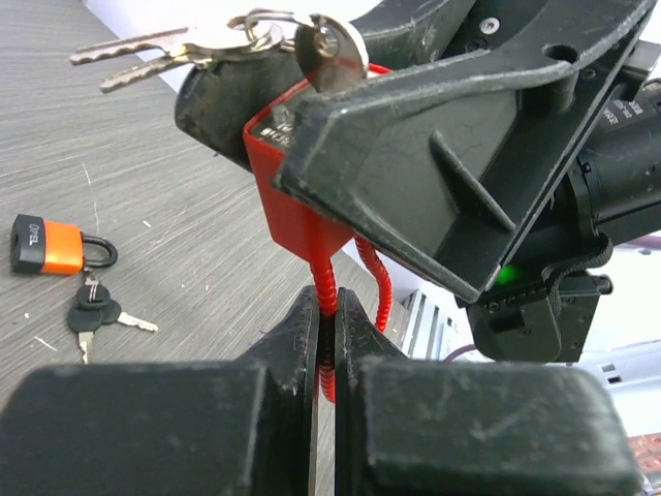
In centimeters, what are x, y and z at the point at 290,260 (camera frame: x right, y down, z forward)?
(-5.0, 1.4, 50.8)

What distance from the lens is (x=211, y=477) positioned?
0.029 metres

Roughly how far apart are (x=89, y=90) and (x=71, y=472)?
0.555 meters

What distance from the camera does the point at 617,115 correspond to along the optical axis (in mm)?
173

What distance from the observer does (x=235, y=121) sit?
0.247 ft

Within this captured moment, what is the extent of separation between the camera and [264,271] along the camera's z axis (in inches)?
18.33

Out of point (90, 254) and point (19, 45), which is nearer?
point (90, 254)

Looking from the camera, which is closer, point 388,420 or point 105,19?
point 388,420

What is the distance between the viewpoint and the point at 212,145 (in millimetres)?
75

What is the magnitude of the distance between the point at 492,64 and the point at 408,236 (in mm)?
40

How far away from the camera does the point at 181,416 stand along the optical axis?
3.2cm

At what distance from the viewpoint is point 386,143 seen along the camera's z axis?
6.7 centimetres

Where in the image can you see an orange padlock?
(48, 243)

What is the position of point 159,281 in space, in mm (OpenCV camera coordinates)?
(-156, 29, 367)

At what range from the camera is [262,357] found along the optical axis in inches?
3.24

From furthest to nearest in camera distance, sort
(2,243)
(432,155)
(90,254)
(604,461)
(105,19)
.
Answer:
(105,19) > (90,254) > (2,243) > (432,155) > (604,461)

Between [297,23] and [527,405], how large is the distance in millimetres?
66

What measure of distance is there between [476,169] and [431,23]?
45 mm
